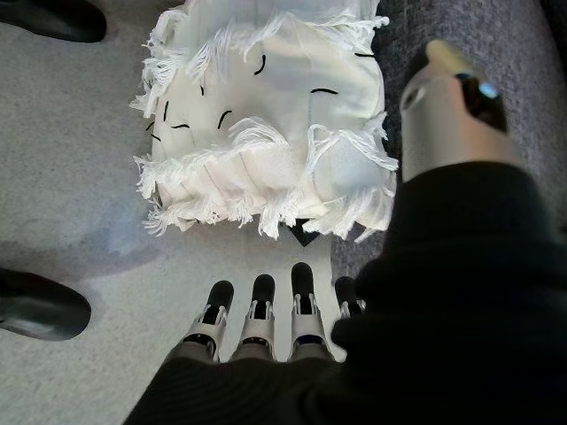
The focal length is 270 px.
1. Is there a cushion in view? (yes/no)
yes
2. dist pixel (270, 224) to pixel (235, 158)? (Unit: centimeters) Round it.
7
